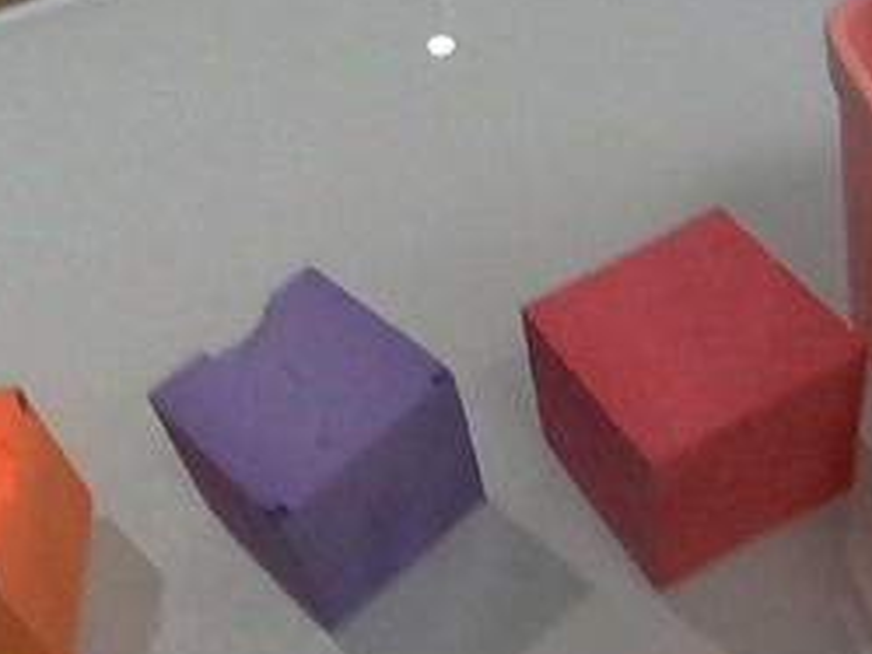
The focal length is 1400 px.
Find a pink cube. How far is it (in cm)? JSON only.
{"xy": [695, 372], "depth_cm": 33.3}
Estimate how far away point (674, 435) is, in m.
0.325
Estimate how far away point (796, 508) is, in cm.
36.7
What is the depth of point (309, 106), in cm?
52.4
